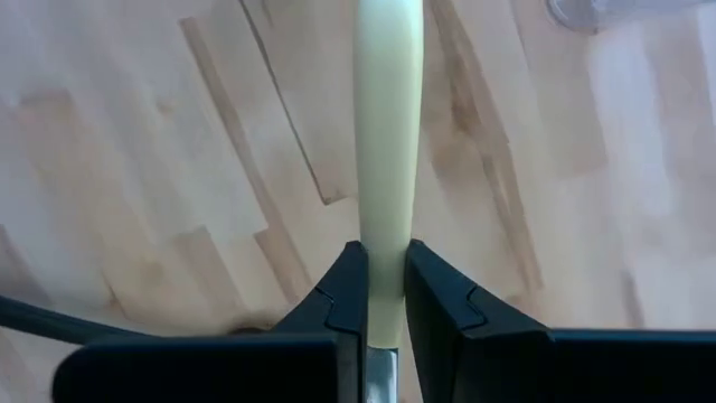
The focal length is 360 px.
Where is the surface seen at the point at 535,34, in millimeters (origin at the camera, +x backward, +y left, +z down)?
(-260, -128, -118)

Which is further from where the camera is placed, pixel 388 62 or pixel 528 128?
pixel 528 128

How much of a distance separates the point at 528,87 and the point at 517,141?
0.04m

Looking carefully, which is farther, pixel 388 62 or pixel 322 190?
pixel 322 190

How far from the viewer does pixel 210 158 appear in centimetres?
26.2

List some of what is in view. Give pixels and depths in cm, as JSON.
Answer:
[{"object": "wooden-handled knife", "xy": [385, 133], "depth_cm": 9.8}]

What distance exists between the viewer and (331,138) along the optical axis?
0.27 metres

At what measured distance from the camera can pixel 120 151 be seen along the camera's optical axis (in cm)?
25.7

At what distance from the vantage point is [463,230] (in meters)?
0.29

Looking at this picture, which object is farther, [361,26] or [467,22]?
[467,22]

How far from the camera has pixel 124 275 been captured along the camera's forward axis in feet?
0.90

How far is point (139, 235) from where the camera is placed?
0.27 meters

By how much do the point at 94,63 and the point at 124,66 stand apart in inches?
0.78

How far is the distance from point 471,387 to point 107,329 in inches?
11.64

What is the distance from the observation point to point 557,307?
0.997 feet

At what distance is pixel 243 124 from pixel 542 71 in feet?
0.72

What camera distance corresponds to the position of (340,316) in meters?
0.06

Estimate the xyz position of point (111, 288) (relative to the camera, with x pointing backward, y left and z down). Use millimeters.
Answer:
(-276, 187, 68)
